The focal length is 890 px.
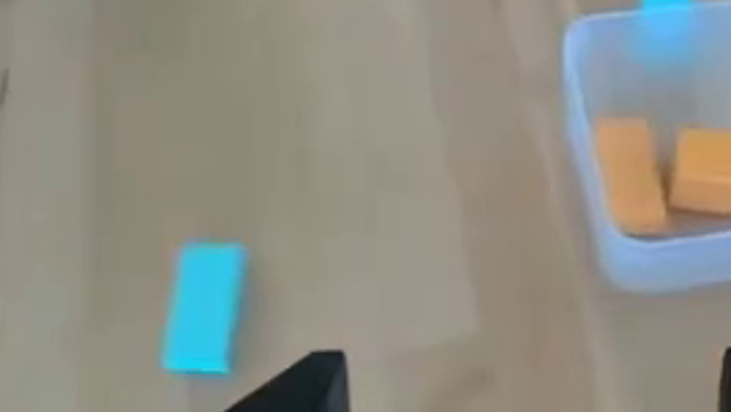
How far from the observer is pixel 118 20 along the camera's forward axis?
21.64 inches

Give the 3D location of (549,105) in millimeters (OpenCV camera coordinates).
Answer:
(103, -56, 487)

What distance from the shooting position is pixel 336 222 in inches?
18.32

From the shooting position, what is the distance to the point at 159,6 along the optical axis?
1.809 feet

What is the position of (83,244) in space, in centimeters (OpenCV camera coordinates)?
(-14.4, 2.0, 47.6)

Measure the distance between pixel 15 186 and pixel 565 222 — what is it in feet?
0.964

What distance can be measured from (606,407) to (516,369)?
4.5 centimetres

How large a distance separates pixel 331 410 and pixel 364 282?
1.160 feet

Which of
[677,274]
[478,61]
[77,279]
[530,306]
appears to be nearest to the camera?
[677,274]

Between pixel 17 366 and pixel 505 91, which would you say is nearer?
pixel 17 366

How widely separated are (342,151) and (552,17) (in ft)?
0.489

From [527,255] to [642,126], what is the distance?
9.1cm

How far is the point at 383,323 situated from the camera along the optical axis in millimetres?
434

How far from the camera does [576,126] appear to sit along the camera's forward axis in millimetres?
421

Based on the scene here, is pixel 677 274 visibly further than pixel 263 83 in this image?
No

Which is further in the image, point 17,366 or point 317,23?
point 317,23

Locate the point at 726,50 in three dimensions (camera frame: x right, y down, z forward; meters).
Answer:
(0.189, -0.081, 0.449)

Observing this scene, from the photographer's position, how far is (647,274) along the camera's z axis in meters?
0.390

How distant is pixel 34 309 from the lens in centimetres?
46.0

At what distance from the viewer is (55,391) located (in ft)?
1.433

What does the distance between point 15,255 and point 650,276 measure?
1.049ft

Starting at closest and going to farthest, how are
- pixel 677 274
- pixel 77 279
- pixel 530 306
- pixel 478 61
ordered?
1. pixel 677 274
2. pixel 530 306
3. pixel 77 279
4. pixel 478 61

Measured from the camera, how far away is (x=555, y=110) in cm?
48.5
